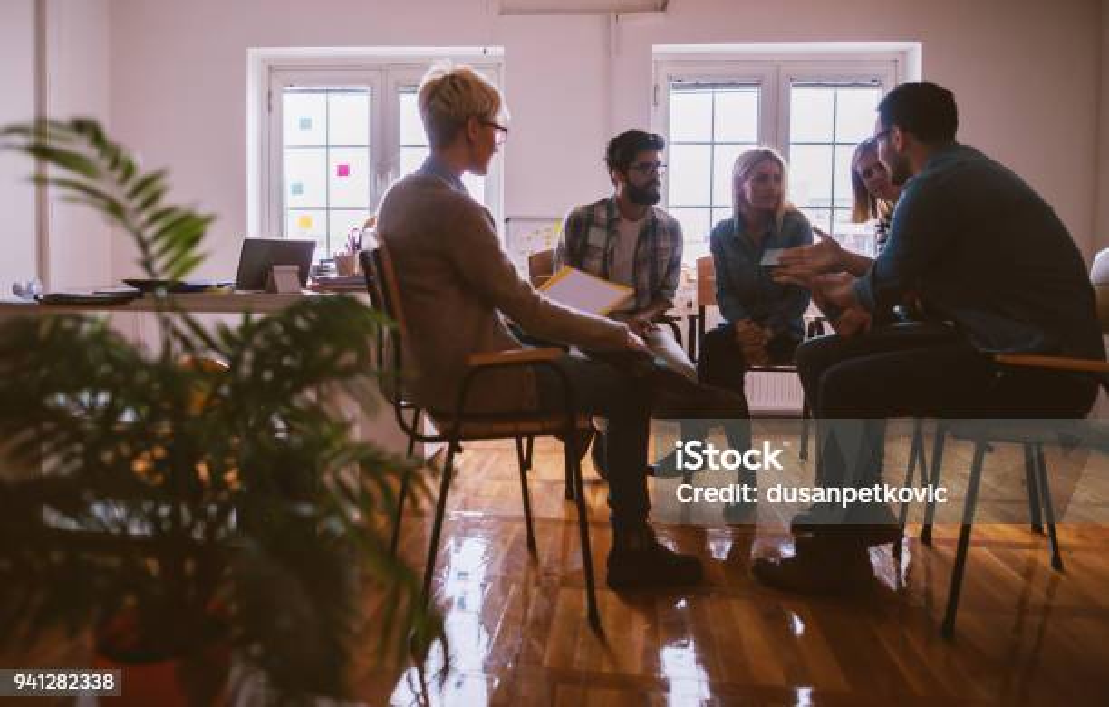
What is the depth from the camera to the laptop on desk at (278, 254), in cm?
265.8
